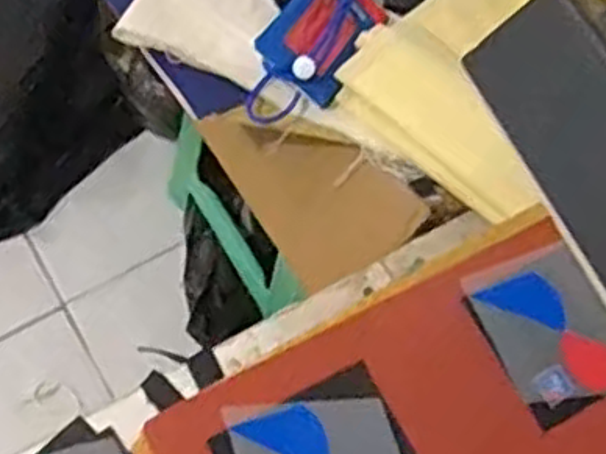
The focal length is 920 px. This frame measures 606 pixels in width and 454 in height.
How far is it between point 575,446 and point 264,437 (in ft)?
0.579

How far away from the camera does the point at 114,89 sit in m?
1.377

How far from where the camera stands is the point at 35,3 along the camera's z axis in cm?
140.8

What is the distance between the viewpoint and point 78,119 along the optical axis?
137.5cm

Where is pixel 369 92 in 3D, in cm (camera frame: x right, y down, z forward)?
(5.3, -10.7, 72.6)

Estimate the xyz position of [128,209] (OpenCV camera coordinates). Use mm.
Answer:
(-257, -25, 1349)

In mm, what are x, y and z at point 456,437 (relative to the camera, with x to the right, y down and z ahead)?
(87, 119, 524)

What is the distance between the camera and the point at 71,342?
128.0 centimetres

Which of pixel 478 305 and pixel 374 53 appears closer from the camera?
pixel 478 305

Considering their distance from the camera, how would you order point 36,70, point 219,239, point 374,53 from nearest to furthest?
point 374,53 < point 219,239 < point 36,70

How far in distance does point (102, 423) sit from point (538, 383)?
0.302 m

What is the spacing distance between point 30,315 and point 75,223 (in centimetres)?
15.0

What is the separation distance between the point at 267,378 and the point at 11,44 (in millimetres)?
1048

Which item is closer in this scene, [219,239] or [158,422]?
[158,422]

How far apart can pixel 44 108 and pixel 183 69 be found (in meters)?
0.714

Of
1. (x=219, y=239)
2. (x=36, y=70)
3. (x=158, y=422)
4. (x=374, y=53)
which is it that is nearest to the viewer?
(x=158, y=422)

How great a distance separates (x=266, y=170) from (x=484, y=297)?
0.260 m

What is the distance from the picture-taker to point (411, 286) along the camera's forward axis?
556 mm

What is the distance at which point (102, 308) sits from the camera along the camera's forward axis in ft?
4.265

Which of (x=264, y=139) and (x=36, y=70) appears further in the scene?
(x=36, y=70)

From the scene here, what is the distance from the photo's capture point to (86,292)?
4.296 feet

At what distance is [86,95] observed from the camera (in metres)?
1.382

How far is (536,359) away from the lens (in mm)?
546
